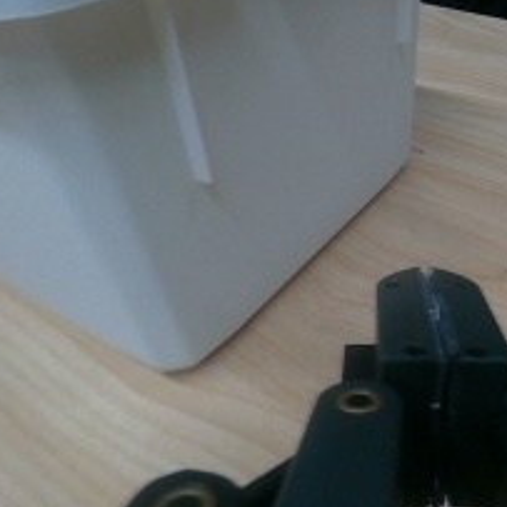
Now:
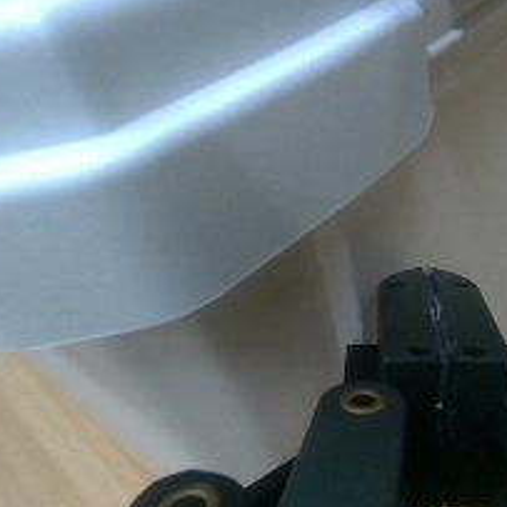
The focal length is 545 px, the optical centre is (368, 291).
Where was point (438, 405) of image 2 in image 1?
on the gripper
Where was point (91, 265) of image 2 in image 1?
out of view
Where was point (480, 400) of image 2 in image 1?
on the gripper
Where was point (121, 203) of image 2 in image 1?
out of view
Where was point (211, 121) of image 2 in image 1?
out of view
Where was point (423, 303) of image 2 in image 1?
on the gripper
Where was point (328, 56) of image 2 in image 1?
out of view
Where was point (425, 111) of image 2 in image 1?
out of view
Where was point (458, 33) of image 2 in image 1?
out of view
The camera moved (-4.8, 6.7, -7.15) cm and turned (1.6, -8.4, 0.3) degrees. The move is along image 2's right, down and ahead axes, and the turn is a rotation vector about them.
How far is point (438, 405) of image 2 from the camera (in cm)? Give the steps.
Same point in image 1: it moves with the camera, so can't triangulate
Estimated depth ~ 7.9 cm
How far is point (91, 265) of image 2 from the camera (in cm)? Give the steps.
Same point in image 1: out of view, so can't triangulate
Estimated depth ~ 5.7 cm
